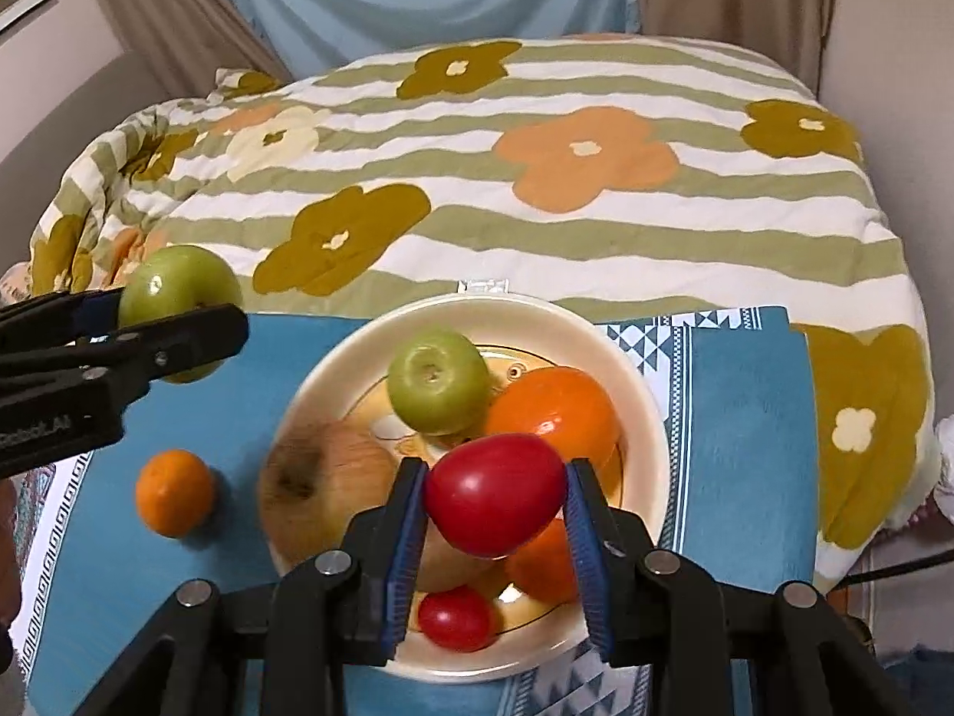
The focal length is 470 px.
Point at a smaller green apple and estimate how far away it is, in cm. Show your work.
Position in the image: (439, 393)
Opposite edges: (405, 424), (481, 354)
Apparent size = √((481 − 405)² + (424 − 354)²) = 103 px
True size ≈ 5.0 cm
Depth = focal length × true size / apparent size = 470 × 5.0 / 103 = 22.8 cm
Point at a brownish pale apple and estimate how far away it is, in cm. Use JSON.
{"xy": [324, 491], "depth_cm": 17.6}
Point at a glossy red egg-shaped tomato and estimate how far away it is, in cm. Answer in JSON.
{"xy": [496, 495], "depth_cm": 10.3}
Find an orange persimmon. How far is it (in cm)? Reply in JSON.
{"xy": [557, 418], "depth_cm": 19.1}
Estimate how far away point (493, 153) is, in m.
0.707
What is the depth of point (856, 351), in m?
0.393
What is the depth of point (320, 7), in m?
1.149
